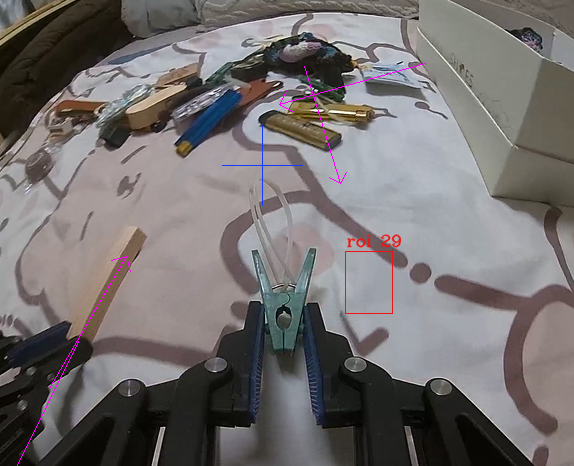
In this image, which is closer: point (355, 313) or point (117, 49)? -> Point (355, 313)
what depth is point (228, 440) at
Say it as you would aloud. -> One hundred four millimetres
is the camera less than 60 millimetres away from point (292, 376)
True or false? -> False
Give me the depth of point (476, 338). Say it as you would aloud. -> One hundred sixteen millimetres
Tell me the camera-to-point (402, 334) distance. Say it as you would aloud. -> One hundred twenty-eight millimetres
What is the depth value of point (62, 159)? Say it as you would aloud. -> Three hundred five millimetres
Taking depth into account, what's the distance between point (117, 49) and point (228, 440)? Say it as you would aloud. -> One thousand one hundred twenty-five millimetres
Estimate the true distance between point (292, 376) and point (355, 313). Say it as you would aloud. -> Forty-six millimetres
